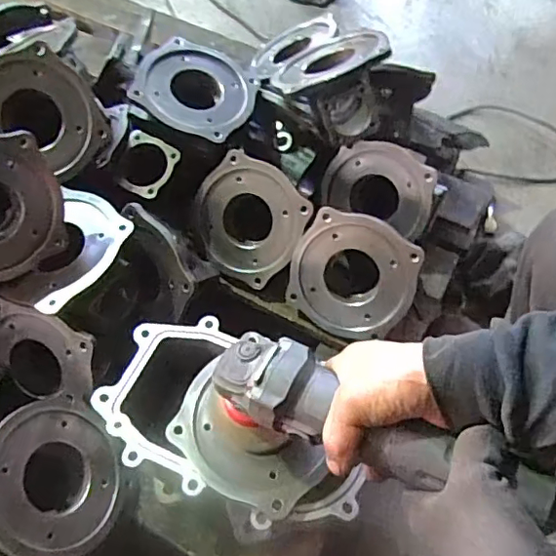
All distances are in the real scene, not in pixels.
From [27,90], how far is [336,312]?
1.546ft

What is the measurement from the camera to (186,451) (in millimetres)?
527

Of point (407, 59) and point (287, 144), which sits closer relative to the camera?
point (287, 144)

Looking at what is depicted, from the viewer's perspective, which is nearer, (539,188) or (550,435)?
(550,435)

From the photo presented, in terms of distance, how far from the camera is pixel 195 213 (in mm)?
765

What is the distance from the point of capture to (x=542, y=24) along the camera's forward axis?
1240mm

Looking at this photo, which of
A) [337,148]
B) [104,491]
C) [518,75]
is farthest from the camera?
[518,75]

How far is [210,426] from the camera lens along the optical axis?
54.2cm

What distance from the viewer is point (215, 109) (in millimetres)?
768

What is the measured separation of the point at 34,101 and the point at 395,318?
1.704 feet

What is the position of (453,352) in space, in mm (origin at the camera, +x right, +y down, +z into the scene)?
(119, 51, 380)

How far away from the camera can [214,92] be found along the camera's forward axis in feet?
2.593

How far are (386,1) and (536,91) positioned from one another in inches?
16.74

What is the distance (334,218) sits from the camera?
0.693 meters

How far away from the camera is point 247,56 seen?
106.4cm

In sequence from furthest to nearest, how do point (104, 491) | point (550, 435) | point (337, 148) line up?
point (337, 148), point (104, 491), point (550, 435)

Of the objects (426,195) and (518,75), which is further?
(518,75)

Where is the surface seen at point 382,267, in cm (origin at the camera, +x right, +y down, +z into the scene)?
(13.0, -1.3, 69.4)

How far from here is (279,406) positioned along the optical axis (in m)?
0.440

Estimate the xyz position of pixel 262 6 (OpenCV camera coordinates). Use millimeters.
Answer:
(-36, -645, 1327)

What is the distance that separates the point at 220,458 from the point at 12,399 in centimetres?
27.2

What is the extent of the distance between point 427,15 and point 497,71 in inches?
9.19

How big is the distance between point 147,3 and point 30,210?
3.116ft
